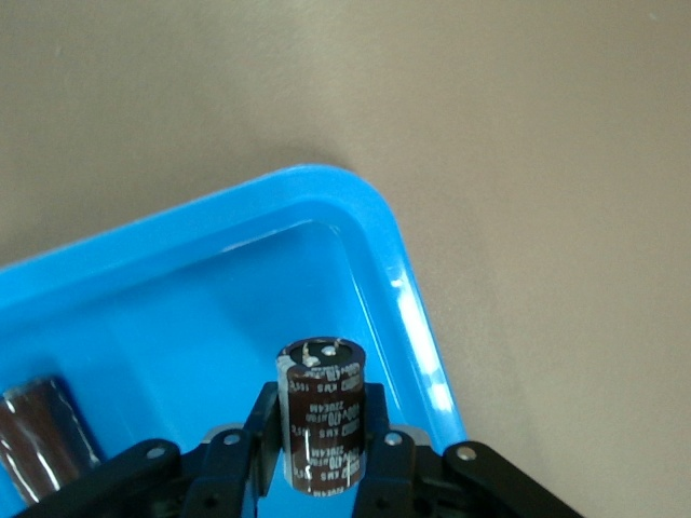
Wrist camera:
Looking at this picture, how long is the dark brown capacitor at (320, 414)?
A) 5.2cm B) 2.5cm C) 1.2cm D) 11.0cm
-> A
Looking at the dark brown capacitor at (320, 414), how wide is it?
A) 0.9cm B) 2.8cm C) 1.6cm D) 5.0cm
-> B
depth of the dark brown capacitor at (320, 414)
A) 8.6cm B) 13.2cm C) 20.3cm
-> B
